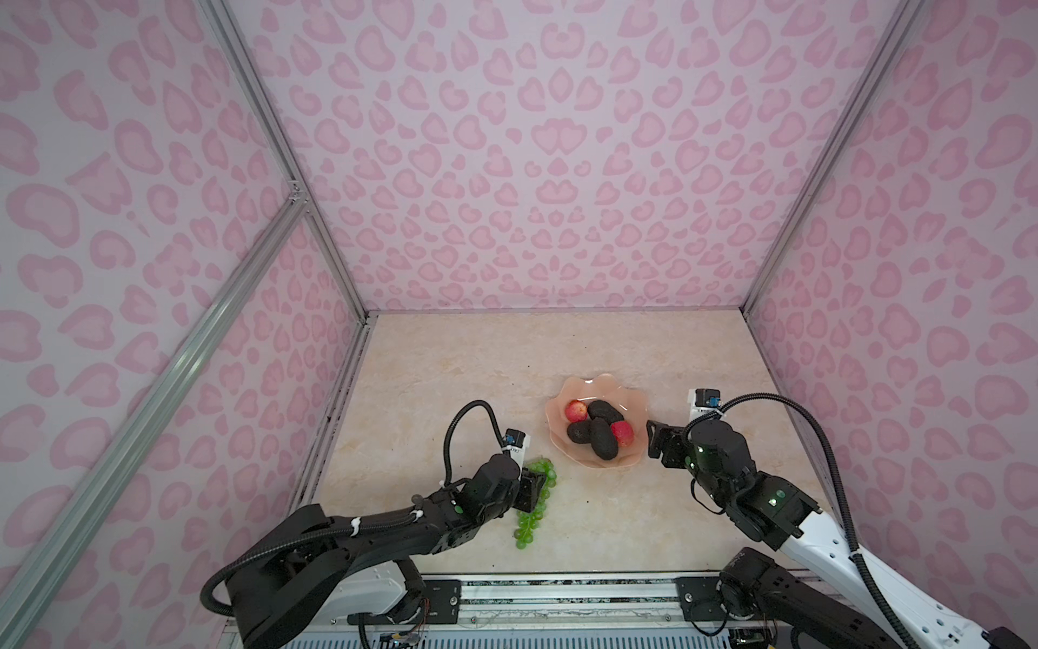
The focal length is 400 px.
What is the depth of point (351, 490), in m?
0.893
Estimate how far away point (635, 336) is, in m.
1.176
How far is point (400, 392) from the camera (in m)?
1.052
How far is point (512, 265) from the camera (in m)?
1.146
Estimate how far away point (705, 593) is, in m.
0.752
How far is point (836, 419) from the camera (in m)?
0.928
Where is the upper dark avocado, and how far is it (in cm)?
(579, 431), 91.6 cm
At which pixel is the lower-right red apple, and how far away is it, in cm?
(624, 434), 90.0 cm
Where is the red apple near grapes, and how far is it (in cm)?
(576, 410), 94.6 cm
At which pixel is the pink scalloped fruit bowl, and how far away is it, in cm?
(633, 404), 100.6 cm
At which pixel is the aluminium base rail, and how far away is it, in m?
(657, 601), 0.758 m
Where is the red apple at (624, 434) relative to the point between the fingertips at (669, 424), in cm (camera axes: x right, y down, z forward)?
-6.0, 4.4, 11.6
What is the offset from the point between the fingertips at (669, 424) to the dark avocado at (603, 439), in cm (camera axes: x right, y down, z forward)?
-11.2, 5.1, 9.4
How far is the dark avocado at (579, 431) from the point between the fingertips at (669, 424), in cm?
21.1
